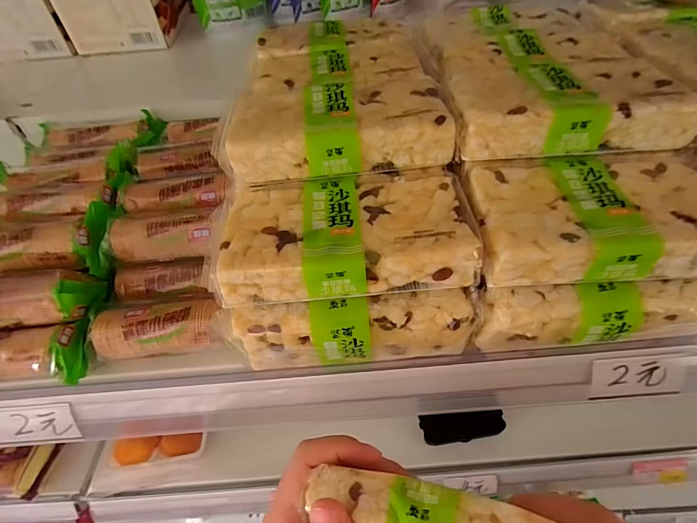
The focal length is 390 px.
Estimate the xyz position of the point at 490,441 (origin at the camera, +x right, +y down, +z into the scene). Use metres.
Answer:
(0.189, 0.240, 0.519)

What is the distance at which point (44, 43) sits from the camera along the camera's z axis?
575mm

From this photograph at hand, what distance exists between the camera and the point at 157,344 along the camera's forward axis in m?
0.290

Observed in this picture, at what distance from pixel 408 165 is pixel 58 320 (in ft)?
0.896

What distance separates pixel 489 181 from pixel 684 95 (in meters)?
0.130

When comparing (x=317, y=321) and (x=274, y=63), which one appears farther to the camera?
(x=274, y=63)

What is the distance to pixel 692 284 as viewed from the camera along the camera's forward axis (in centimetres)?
22.9

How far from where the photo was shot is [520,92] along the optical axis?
10.22 inches

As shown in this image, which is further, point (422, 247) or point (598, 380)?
point (598, 380)

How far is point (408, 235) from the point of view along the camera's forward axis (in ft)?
0.741

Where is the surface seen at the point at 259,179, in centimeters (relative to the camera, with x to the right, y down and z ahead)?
(-6.0, -5.5, 26.1)

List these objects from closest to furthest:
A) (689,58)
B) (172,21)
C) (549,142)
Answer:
(549,142) < (689,58) < (172,21)

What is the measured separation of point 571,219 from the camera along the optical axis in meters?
0.224

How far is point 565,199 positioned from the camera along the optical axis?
236 mm

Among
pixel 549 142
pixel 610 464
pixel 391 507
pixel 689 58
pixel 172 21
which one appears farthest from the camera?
pixel 172 21

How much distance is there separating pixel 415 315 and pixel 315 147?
0.122m

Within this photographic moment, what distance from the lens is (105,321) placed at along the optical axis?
29.0 cm

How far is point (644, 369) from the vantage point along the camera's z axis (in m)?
0.291

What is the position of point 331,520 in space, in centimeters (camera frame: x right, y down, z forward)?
(-0.8, 12.6, 19.0)

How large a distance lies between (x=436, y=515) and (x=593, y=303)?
145 millimetres

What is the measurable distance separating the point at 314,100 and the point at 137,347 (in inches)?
8.78

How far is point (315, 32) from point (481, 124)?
0.784 feet
